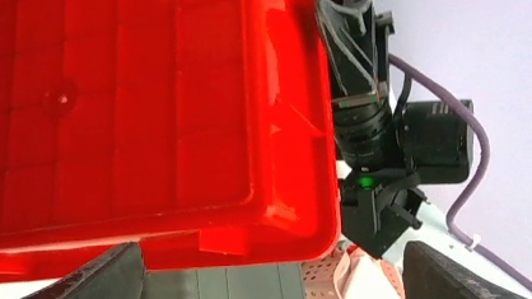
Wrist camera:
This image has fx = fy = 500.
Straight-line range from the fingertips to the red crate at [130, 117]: twelve centimetres.
